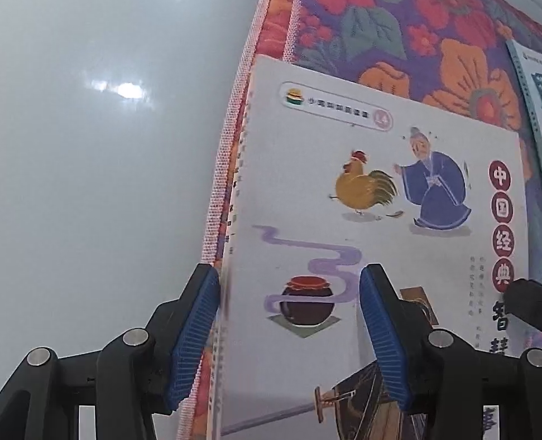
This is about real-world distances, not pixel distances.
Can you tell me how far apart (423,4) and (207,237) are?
23.8cm

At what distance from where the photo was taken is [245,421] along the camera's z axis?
119 mm

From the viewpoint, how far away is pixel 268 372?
0.125 m

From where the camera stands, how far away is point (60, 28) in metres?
0.172

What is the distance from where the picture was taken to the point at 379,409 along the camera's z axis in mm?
132

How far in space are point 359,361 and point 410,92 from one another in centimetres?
16.6

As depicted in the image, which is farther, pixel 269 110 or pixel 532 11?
pixel 532 11

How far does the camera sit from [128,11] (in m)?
0.182

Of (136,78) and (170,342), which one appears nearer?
(170,342)

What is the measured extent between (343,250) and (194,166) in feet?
0.291

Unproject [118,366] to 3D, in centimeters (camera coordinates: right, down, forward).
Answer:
(-3.6, 3.5, 7.0)

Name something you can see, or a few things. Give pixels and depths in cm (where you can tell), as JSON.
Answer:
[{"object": "white storybook", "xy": [375, 259]}, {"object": "flowered cloth", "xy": [392, 13], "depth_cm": 20.4}, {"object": "glossy tabletop", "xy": [41, 119], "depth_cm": 16.3}]

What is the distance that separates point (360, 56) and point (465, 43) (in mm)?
101

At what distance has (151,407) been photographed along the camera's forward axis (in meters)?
0.068

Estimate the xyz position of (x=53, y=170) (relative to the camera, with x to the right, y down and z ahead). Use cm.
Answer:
(-12.1, -2.4, 16.2)

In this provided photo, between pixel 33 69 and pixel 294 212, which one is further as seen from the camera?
pixel 33 69

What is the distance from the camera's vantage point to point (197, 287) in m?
0.106

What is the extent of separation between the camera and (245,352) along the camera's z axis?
12.4cm
